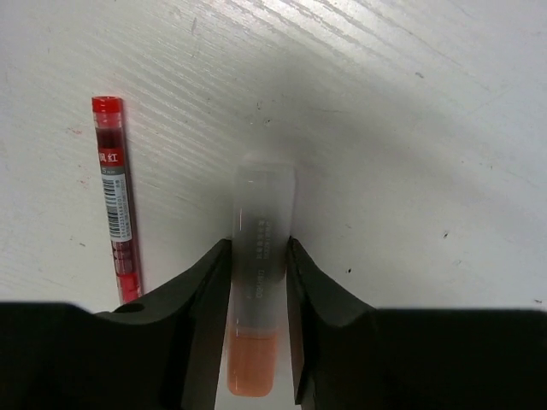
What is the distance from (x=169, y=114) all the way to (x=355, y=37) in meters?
0.072

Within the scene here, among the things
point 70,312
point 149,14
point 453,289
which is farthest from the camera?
point 453,289

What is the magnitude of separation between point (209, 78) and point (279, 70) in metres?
0.026

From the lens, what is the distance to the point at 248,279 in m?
0.145

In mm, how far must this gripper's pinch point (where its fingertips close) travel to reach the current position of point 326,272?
33

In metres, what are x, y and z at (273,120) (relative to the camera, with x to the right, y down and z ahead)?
(0.000, -0.034, 0.126)

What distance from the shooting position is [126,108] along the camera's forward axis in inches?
4.96

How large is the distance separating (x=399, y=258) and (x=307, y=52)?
0.312 feet

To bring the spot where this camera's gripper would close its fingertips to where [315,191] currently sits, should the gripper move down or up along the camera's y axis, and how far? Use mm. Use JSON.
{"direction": "up", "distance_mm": 24}

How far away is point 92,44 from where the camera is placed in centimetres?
11.7

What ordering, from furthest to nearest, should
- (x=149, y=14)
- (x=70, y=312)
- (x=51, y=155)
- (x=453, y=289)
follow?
(x=453, y=289) > (x=51, y=155) > (x=149, y=14) > (x=70, y=312)

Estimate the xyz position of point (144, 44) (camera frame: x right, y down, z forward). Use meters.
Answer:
(-0.046, -0.058, 0.117)

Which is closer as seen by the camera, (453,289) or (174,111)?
(174,111)

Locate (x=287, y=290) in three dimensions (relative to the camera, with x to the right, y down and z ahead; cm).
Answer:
(0.6, 3.6, 15.1)

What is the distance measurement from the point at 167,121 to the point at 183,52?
2.6 cm

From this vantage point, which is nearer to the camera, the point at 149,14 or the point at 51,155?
the point at 149,14

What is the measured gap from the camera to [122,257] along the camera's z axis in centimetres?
14.6

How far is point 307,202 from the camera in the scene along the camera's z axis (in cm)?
14.0

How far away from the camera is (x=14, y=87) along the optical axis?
0.407 ft

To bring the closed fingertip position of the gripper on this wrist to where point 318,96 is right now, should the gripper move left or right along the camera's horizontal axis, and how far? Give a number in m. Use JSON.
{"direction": "right", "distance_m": 0.023}

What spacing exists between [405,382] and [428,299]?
146 millimetres

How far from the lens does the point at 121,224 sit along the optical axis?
0.140m

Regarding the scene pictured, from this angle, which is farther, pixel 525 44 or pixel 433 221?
pixel 433 221

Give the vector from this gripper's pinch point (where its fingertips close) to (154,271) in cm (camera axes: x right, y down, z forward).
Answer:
(-5.0, 1.2, 0.7)

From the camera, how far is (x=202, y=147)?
13.2 centimetres

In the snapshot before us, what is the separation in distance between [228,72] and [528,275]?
0.521 ft

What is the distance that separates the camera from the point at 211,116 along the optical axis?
0.127 metres
